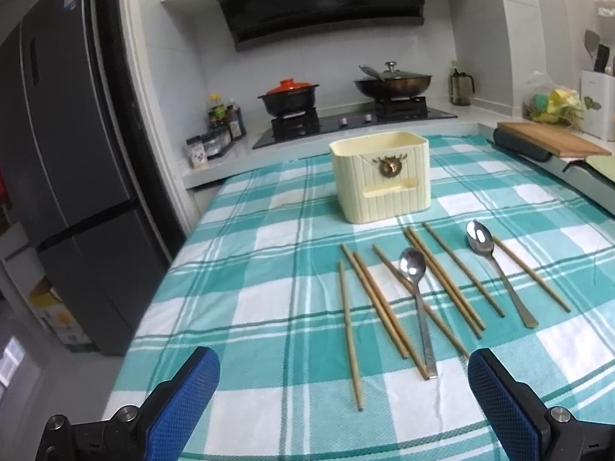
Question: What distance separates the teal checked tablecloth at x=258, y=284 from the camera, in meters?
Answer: The teal checked tablecloth at x=258, y=284 sits about 0.416 m away.

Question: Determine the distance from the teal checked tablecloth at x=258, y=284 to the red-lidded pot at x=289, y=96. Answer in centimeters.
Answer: Roughly 86.4 cm.

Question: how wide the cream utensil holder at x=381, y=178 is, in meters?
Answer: About 0.163 m across.

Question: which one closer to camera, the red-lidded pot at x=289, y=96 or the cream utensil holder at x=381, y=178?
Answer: Should be the cream utensil holder.

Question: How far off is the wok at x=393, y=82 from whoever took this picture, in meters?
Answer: I'd estimate 0.921 m.

